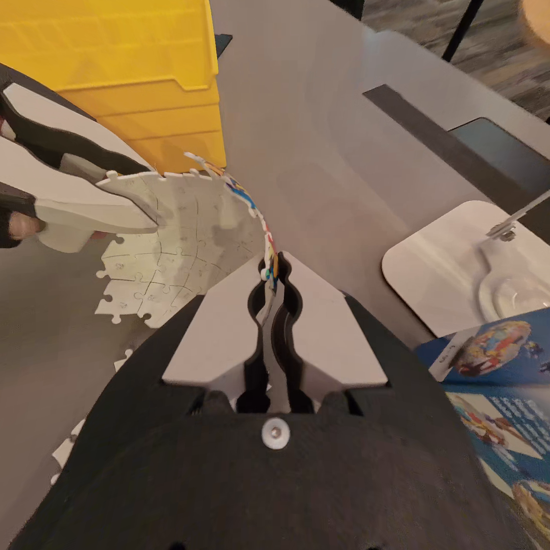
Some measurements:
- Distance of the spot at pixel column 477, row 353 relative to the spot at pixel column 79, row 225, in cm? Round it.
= 22
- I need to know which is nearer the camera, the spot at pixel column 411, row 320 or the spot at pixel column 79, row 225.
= spot at pixel column 79, row 225
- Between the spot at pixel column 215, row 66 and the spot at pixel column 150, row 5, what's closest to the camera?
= spot at pixel column 215, row 66
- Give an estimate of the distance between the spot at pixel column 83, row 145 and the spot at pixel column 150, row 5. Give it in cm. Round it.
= 28
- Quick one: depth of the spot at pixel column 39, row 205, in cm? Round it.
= 11
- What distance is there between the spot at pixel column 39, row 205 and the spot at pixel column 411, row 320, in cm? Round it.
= 27
